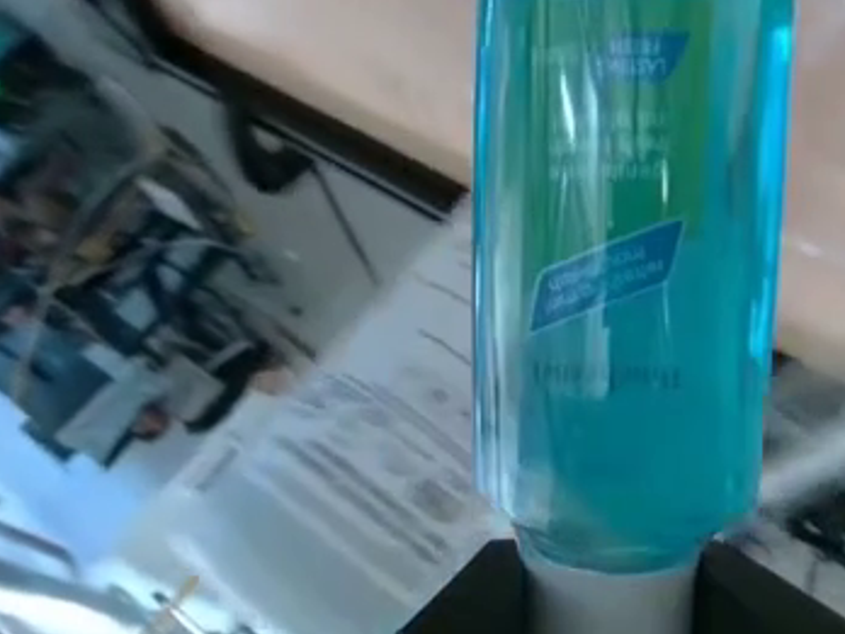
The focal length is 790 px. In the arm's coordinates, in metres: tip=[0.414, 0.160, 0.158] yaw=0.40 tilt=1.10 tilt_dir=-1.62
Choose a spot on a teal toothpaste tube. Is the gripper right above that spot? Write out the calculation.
Teal toothpaste tube: pixel (632, 256)
Going straight down, the gripper lands: right of the picture
Gap right in the picture ~ -0.018 m
Gap up in the picture ~ 0.034 m
Picture right, in the arm's axes = (cos(yaw), sin(yaw)) = (cos(0.40), sin(0.40)) = (0.921, 0.389)
Picture up, in the arm's axes = (-sin(yaw), cos(yaw)) = (-0.389, 0.921)
Move = gap right * picture right + gap up * picture up = -0.018 * (0.921, 0.389) + 0.034 * (-0.389, 0.921) = (-0.030, 0.024) m
Target = tip + move = (0.414, 0.160) + (-0.030, 0.024) = (0.384, 0.184) m
Length of the move = sqrt((-0.030)**2 + 0.024**2) = 0.038 m
Lined up (within 0.02 m)? 0.038 >= 0.02, so no
